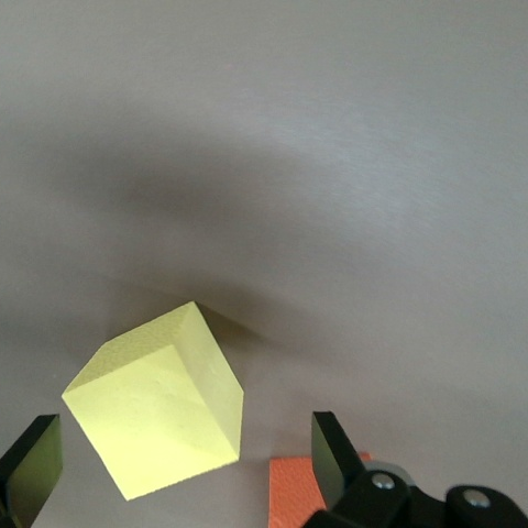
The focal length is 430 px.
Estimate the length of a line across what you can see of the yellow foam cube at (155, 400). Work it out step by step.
Real span ≈ 7.9 cm
Edges: (123, 335), (193, 475)
Span in pixels = √((193 − 123)² + (475 − 335)²) = 157 px
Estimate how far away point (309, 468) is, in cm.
24.2
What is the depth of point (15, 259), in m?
0.239
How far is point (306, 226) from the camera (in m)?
0.218
